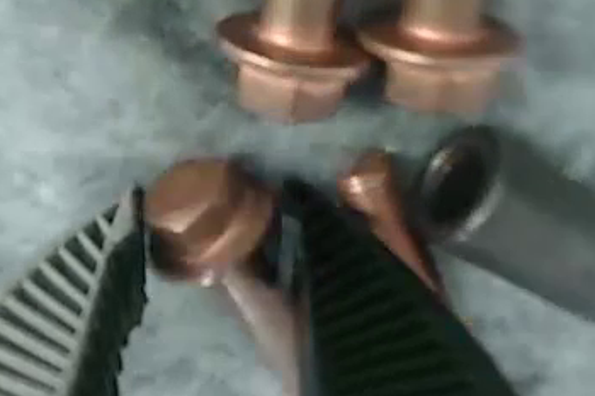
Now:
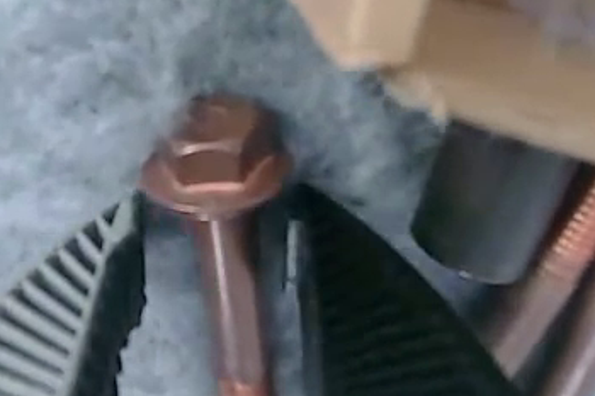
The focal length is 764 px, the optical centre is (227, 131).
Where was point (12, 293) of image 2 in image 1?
on the gripper
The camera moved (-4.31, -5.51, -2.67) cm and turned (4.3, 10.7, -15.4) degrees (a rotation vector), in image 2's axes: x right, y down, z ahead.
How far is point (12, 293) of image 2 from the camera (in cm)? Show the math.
Same point in image 1: it moves with the camera, so can't triangulate
Depth by eye ≈ 9.7 cm
